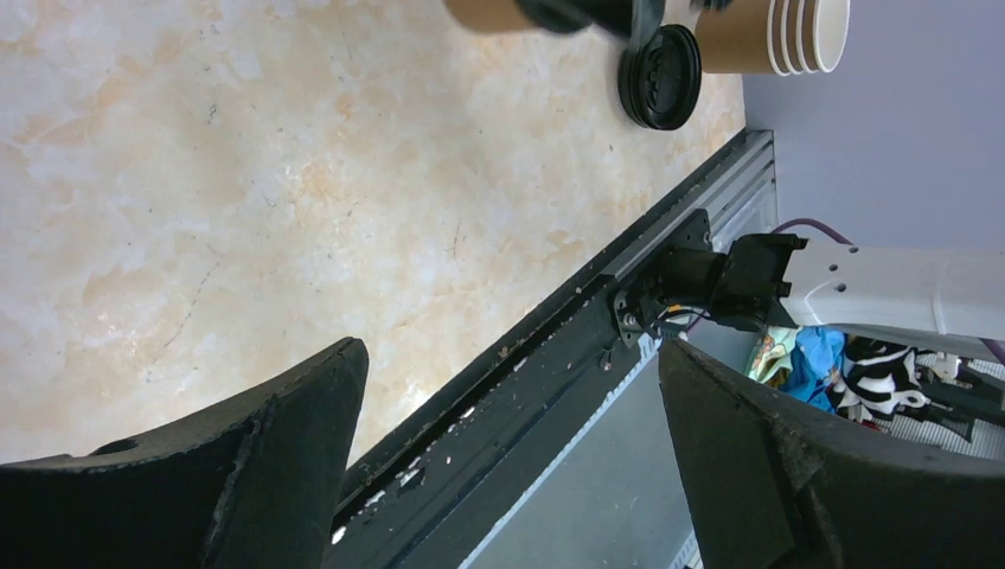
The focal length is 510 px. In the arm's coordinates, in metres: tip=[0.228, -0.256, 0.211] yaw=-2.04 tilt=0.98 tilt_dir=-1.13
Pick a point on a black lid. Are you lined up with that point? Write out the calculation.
Black lid: at (658, 68)
Going straight down, the gripper lands at: (276, 278)
Gap right in the picture ≈ 0.340 m
Gap up in the picture ≈ 0.168 m
Picture right, in the arm's axes = (cos(yaw), sin(yaw)) = (cos(-2.04), sin(-2.04)) = (-0.452, -0.892)
Picture up, in the arm's axes = (-sin(yaw), cos(yaw)) = (0.892, -0.452)
Move = gap right · picture right + gap up · picture up = 0.340 · (-0.452, -0.892) + 0.168 · (0.892, -0.452) = (-0.004, -0.379) m
Goal = tip + move = (0.228, -0.256) + (-0.004, -0.379) = (0.224, -0.635) m
Length of the move = √((-0.004)² + (-0.379)²) = 0.379 m
Lined up (within 0.02 m)? 0.379 ≥ 0.02, so no
